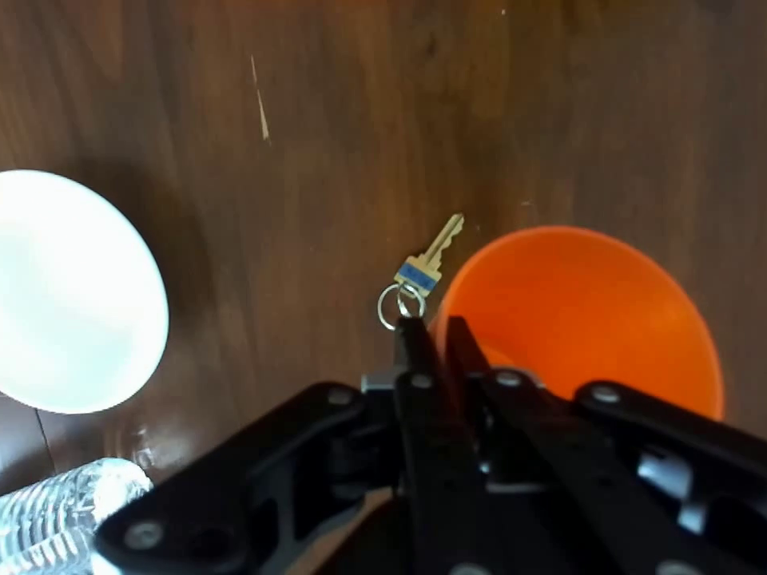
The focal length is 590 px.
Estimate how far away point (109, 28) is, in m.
0.298
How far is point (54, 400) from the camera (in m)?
0.336
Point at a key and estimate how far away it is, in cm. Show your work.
Position in the image: (420, 274)
Opposite edges: (412, 285), (460, 213)
Size in the image = sqrt((460 - 412)**2 + (285 - 213)**2) = 87 px
Real size ~ 4.5 cm
Depth = focal length * real size / size in the image = 590 * 4.5 / 87 = 30.5 cm
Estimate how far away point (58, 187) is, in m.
0.291
